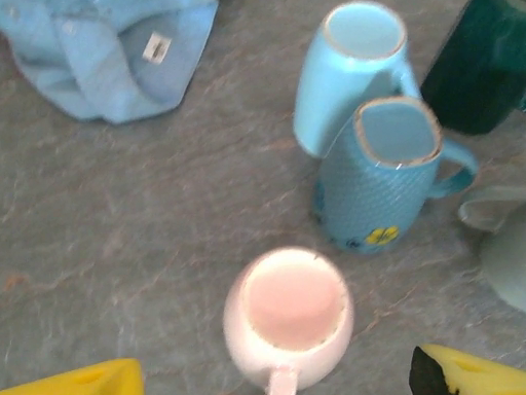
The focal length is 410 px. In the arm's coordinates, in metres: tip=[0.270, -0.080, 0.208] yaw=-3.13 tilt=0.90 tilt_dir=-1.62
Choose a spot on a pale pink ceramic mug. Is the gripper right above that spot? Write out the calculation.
Pale pink ceramic mug: pixel (288, 315)
Spot straight below the gripper: (262, 392)
Error right in the picture ≈ 0.012 m
Error up in the picture ≈ 0.033 m
Picture right, in the arm's axes = (cos(yaw), sin(yaw)) = (cos(-3.13), sin(-3.13)) = (-1.000, -0.012)
Picture up, in the arm's axes = (-sin(yaw), cos(yaw)) = (0.012, -1.000)
Move = error right · picture right + error up · picture up = 0.012 · (-1.000, -0.012) + 0.033 · (0.012, -1.000) = (-0.012, -0.033) m
New position = tip + move = (0.270, -0.080) + (-0.012, -0.033) = (0.258, -0.113) m
Distance to move = √((-0.012)² + (-0.033)²) = 0.035 m
Lined up (within 0.02 m)? 0.035 ≥ 0.02, so no
